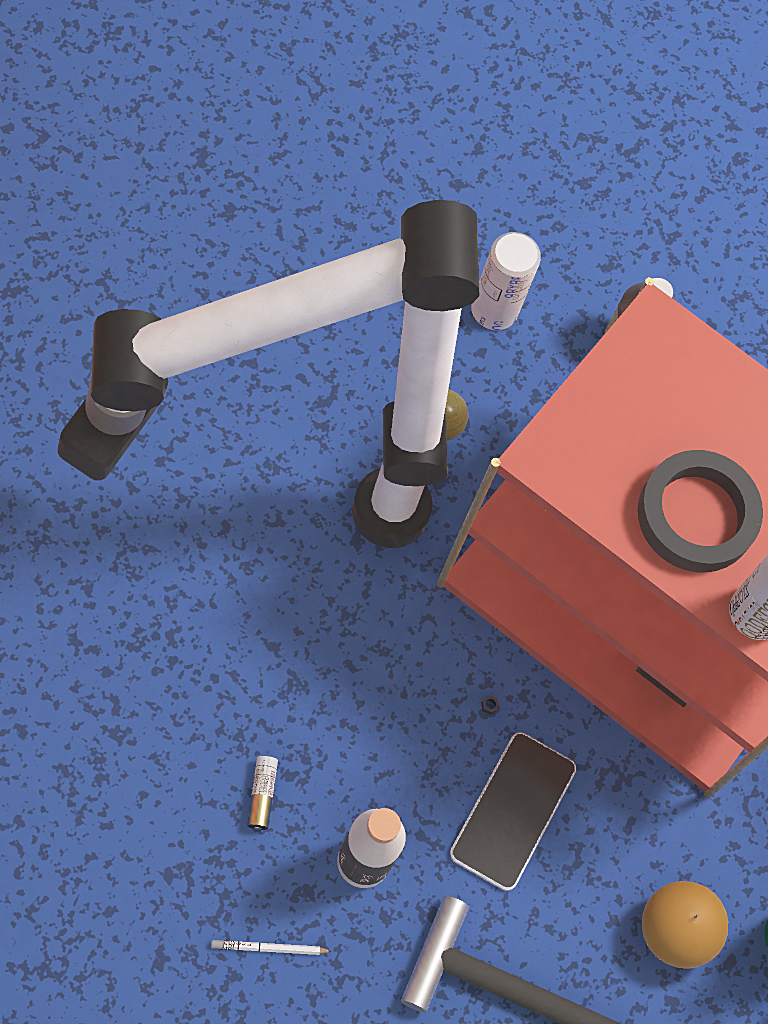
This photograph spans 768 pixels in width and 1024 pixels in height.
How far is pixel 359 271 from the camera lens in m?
1.669

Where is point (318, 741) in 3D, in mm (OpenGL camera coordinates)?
(-66, -231, -2093)

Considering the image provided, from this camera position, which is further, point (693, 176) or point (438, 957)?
point (693, 176)

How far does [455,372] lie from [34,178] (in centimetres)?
51.0

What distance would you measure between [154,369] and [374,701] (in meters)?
0.513

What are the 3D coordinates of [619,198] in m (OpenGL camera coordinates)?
(0.269, 0.357, -2.369)

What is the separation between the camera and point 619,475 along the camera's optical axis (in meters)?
1.876

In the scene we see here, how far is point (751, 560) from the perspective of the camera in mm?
1862

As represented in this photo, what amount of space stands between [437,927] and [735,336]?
0.755 meters

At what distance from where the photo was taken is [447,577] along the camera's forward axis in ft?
7.033

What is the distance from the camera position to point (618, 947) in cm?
205.5

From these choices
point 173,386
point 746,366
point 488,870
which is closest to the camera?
point 746,366

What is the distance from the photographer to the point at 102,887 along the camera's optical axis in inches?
79.27

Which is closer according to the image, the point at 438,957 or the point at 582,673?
the point at 438,957

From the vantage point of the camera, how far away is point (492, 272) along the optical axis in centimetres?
218.4

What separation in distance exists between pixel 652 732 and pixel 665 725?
16 millimetres

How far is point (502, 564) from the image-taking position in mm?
2169
